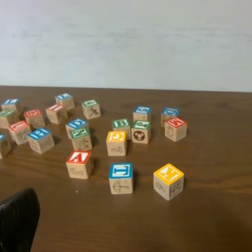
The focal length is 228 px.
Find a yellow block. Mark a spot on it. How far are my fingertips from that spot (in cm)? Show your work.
Where the fingertips would meet: at (149, 208), depth ~ 9.5 cm
Yellow block: at (169, 181), depth ~ 29.0 cm
Forward = object depth - fingertip depth = 29.0 - 9.5 = 19.5 cm
Right of the fingertips ~ 2.6 cm
Down from the fingertips ~ 3.7 cm
Distance = sqrt(forward**2 + right**2 + down**2) = sqrt(19.5**2 + 2.6**2 + 3.7**2) = 20.0 cm
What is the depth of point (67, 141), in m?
0.421
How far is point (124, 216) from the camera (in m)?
0.283
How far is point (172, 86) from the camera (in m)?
0.616
